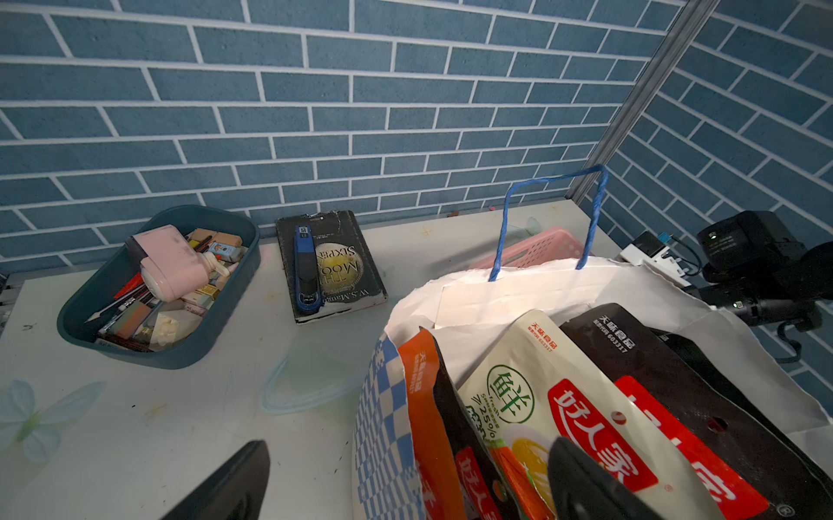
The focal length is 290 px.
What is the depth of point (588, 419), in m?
0.214
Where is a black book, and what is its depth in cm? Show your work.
Position in the image: (348, 275)
Endpoints: (284, 272), (369, 253)
Span in the image = √((369 - 284)² + (272 - 253)²) = 87 px
Physical span ≈ 14.5 cm
Distance from the camera = focal length × physical span / span in the image = 290 × 14.5 / 87 = 48.3 cm
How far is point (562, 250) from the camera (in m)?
0.575
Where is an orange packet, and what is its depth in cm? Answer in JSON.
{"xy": [418, 352], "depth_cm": 18.0}
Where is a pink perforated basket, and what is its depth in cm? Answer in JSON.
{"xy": [553, 244], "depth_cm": 58.5}
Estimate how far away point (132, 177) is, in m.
0.419
